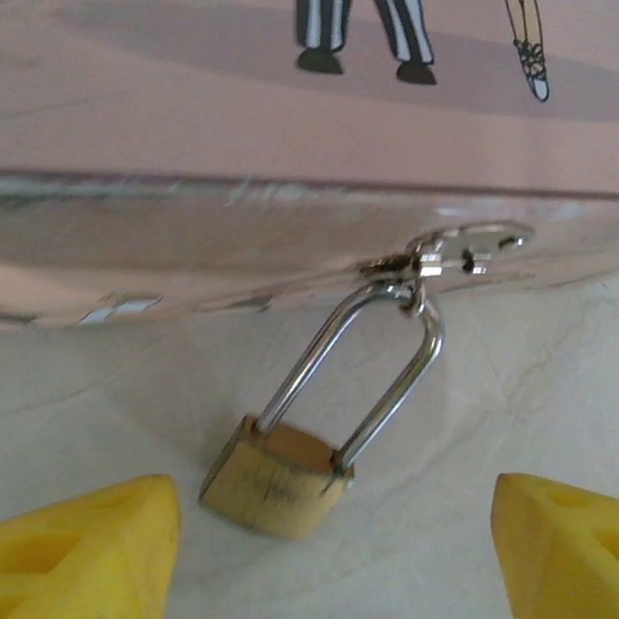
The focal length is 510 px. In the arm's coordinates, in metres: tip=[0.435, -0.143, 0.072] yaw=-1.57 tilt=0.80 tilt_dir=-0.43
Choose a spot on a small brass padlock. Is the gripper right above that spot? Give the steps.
Small brass padlock: pixel (275, 476)
Where the gripper would land: (289, 491)
Gap right in the image ≈ -0.003 m
Gap up in the image ≈ 0.004 m
Image right, in the arm's axes = (cos(yaw), sin(yaw)) = (cos(-1.57), sin(-1.57)) = (0.001, -1.000)
Image up, in the arm's axes = (-sin(yaw), cos(yaw)) = (1.000, 0.001)
Move = gap right · image right + gap up · image up = -0.003 · (0.001, -1.000) + 0.004 · (1.000, 0.001) = (0.004, 0.003) m
Target = tip + move = (0.435, -0.143) + (0.004, 0.003) = (0.439, -0.140) m
Distance to move = √(0.004² + 0.003²) = 0.005 m
Lined up (within 0.02 m)? 0.005 < 0.02, so yes
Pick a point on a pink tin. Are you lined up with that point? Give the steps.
Pink tin: pixel (314, 219)
Where the gripper would land: (289, 491)
Gap right in the image ≈ -0.017 m (measured parallel to the ground, though from here the point appears right of the landing spot)
Gap up in the image ≈ 0.039 m
Image right, in the arm's axes = (cos(yaw), sin(yaw)) = (cos(-1.57), sin(-1.57)) = (0.001, -1.000)
Image up, in the arm's axes = (-sin(yaw), cos(yaw)) = (1.000, 0.001)
Move = gap right · image right + gap up · image up = -0.017 · (0.001, -1.000) + 0.039 · (1.000, 0.001) = (0.039, 0.017) m
Target = tip + move = (0.435, -0.143) + (0.039, 0.017) = (0.474, -0.126) m
Distance to move = √(0.039² + 0.017²) = 0.043 m
Lined up (within 0.02 m)? 0.043 ≥ 0.02, so no
